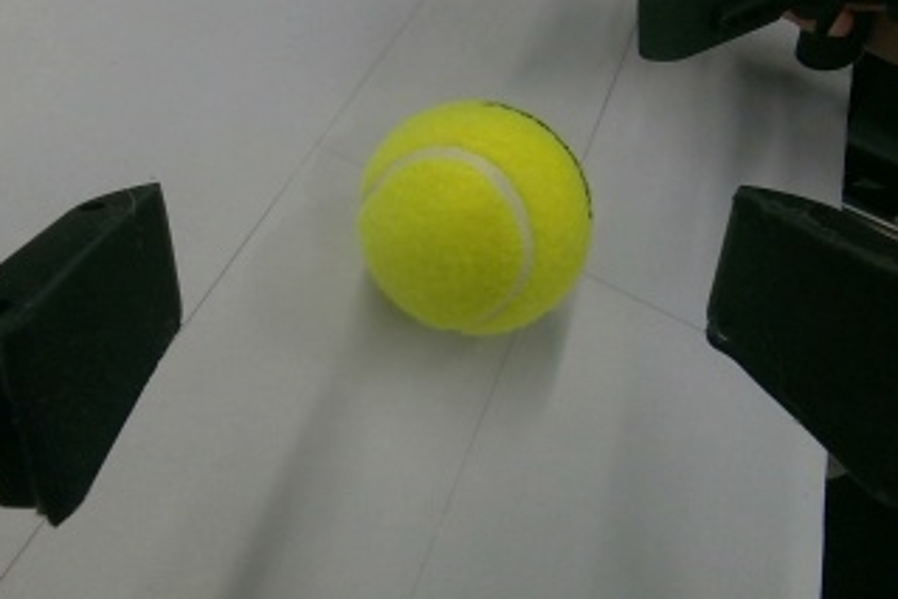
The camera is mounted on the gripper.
From the image, the width of the tennis ball is estimated at sixty-two millimetres.
